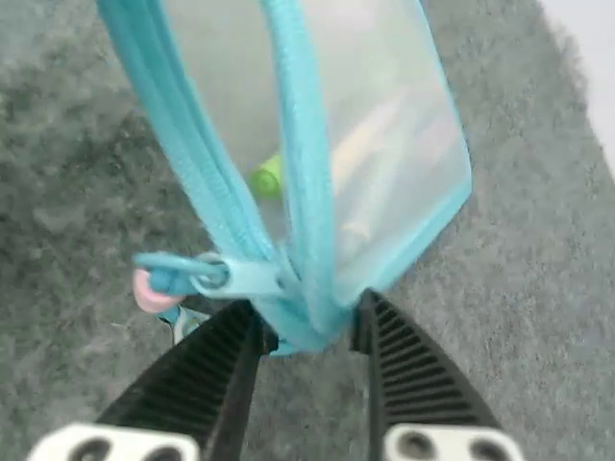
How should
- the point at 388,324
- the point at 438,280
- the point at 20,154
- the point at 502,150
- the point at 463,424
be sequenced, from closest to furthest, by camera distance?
the point at 463,424
the point at 388,324
the point at 20,154
the point at 438,280
the point at 502,150

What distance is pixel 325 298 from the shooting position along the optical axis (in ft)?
0.416

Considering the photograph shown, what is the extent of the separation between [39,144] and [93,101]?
0.032 m

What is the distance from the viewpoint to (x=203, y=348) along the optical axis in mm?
103

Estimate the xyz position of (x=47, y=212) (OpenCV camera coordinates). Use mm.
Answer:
(-113, -8, 183)

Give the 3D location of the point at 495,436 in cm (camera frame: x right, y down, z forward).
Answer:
(3.2, 3.7, 7.8)

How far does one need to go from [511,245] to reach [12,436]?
0.321 metres

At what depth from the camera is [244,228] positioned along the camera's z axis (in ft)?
0.343

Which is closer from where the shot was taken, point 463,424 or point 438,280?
point 463,424

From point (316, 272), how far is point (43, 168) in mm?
139

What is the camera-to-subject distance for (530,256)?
34.0cm

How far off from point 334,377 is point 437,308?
3.58 inches

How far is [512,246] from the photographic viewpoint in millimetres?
333

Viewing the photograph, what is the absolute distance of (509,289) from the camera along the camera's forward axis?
0.319 metres

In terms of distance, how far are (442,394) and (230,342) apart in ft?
0.168

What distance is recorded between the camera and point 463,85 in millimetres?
353

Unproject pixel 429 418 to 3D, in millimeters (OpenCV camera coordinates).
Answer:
(22, 36, 84)

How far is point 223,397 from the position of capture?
0.092m

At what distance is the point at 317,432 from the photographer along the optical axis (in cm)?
20.9

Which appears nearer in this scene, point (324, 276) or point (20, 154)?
point (324, 276)

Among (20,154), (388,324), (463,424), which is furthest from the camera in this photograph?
(20,154)

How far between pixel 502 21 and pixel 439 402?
41.2 centimetres

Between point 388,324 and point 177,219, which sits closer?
point 388,324
